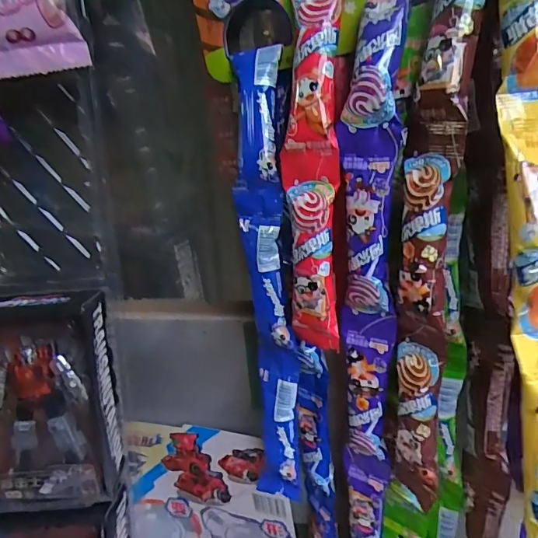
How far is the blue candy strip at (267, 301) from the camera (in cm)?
34.8
